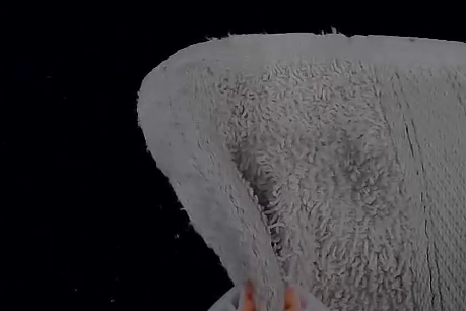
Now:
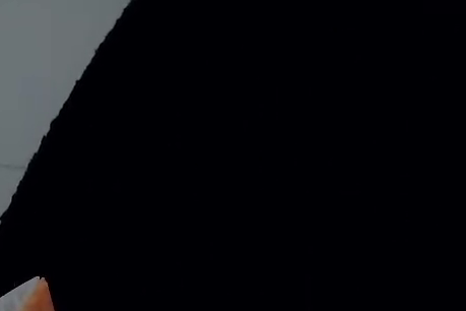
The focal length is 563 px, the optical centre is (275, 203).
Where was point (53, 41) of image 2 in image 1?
out of view
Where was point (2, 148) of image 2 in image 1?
out of view
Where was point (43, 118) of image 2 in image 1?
out of view
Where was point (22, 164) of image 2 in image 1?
out of view
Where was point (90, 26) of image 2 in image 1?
out of view
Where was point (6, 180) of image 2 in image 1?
out of view
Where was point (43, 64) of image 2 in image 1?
out of view
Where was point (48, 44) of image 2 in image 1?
out of view
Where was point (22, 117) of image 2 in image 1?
out of view
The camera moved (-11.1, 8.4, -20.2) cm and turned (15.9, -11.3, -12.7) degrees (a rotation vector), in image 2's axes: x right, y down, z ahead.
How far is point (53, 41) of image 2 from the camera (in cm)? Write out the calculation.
Same point in image 1: out of view, so can't triangulate
Depth ≈ 41.4 cm
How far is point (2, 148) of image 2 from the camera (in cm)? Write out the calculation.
Same point in image 1: out of view, so can't triangulate
Depth ≈ 33.6 cm
